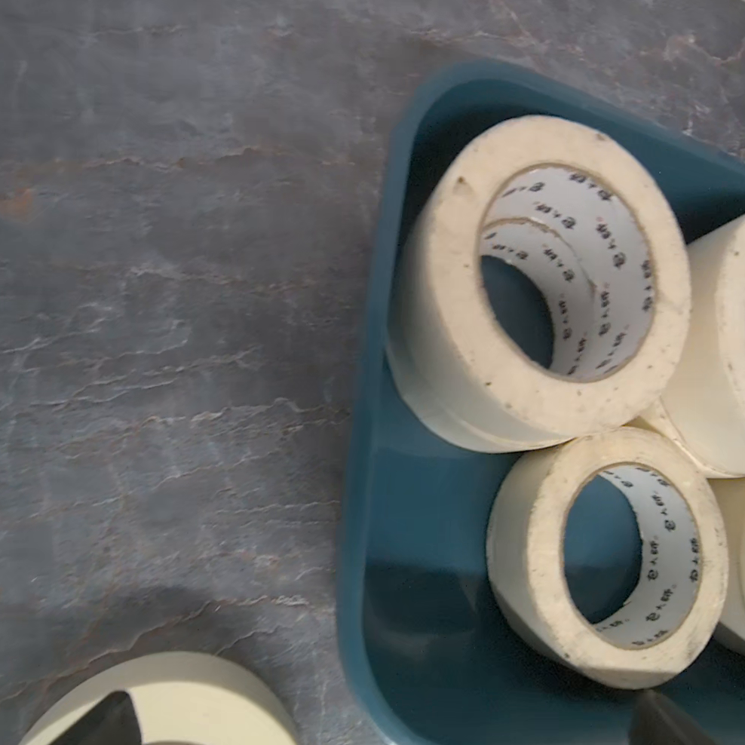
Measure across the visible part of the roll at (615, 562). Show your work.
Actual size ~ 11.9 cm
Edge pixels: (494, 591), (725, 536)
Size in the image = sqrt((725 - 494)**2 + (591 - 536)**2) = 237 px
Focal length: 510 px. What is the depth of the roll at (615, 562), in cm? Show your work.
Distance = focal length * actual size / size in the image = 510 * 11.9 / 237 = 25.6 cm
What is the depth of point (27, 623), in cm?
19.2
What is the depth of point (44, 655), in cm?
19.3
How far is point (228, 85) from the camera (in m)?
0.238
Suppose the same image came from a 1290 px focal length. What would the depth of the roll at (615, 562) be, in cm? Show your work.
Distance = focal length * actual size / size in the image = 1290 * 11.9 / 237 = 64.8 cm
